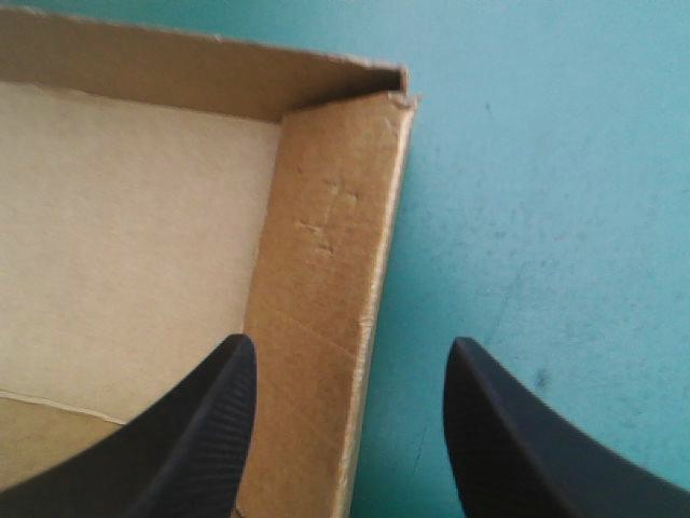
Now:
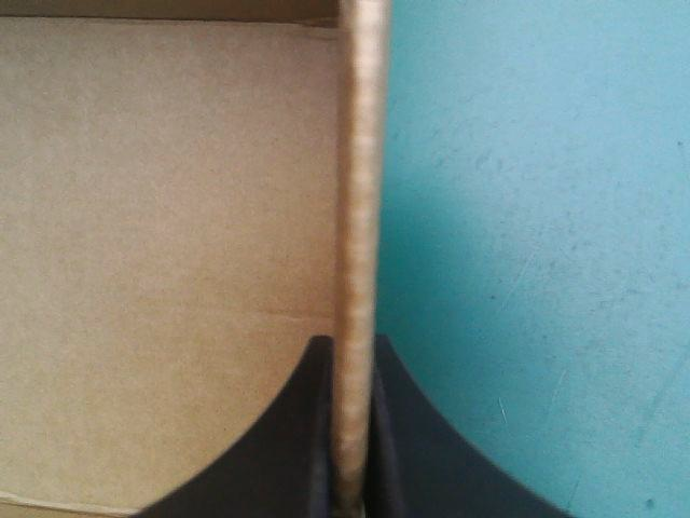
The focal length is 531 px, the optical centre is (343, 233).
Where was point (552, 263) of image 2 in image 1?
hidden
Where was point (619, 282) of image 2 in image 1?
[445, 234]
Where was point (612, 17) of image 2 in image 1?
out of view
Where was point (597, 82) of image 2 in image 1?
[410, 43]
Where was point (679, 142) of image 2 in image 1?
[487, 97]
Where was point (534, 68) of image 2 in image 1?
[350, 31]
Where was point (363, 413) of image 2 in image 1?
moved
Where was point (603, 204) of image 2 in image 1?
[425, 162]
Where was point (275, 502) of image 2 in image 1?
on the gripper
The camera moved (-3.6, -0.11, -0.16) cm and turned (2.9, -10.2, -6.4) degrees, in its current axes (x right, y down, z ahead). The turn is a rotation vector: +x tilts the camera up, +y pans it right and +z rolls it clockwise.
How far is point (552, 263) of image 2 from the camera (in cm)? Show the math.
Match in image 1: hidden, so can't triangulate
Depth by eye ≈ 27.2 cm
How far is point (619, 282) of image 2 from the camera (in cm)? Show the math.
Match in image 1: (445, 234)
Lens distortion: small
Without the rotation = (445, 234) rotated by (-2.9, 10.2, 6.4) degrees = (545, 279)
Parallax in x = 545 - 619 = -74 px
Pixels from centre = 545 - 343 = 202 px
Depth = (focal length * move right - pixels from centre * move ahead) / parallax = (531 * (-3.6) - 202 * (-0.16)) / (-74) = (-1911.6 - (-32.32)) / (-74) = -1879.28 / (-74) = 25.4 cm
